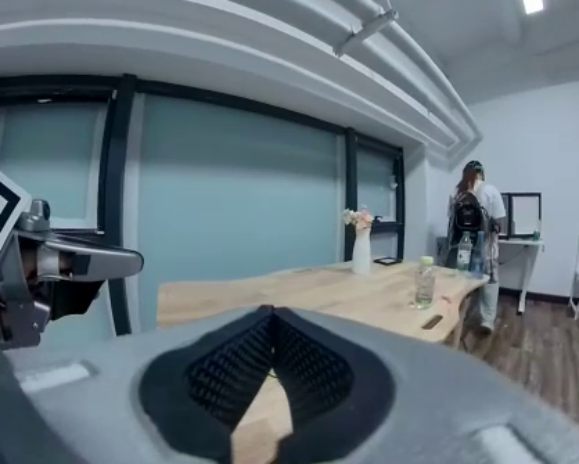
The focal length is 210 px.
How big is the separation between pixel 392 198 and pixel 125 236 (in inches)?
98.32

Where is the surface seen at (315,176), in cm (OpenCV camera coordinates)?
(20.6, -43.4, 161.5)

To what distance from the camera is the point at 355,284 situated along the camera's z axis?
92.0cm

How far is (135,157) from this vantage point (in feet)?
3.018

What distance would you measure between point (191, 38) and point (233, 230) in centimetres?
109.6

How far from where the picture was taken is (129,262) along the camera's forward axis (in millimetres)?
178

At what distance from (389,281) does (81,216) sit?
157.9 cm

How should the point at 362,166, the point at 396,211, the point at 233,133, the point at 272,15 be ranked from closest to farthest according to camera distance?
the point at 272,15
the point at 233,133
the point at 362,166
the point at 396,211

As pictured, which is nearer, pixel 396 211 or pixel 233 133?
pixel 233 133

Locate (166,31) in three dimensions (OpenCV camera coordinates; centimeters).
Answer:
(-55.3, -92.3, 61.5)

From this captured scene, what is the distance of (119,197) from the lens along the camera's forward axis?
830 mm

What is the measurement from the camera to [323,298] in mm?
776

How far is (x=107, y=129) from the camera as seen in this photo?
0.757 metres

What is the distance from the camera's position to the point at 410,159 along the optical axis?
2.149 meters

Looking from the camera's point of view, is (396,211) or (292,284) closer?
(292,284)

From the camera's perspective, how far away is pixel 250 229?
1349 millimetres

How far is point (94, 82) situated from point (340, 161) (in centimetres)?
182.5

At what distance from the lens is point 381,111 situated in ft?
5.041

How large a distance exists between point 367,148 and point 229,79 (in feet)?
4.881

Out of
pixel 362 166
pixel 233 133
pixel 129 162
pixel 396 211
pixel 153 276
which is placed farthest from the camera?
pixel 396 211

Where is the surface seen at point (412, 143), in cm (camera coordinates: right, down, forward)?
(136.0, -93.2, 202.6)

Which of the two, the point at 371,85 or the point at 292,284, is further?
the point at 371,85

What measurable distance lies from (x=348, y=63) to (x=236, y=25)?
759 millimetres
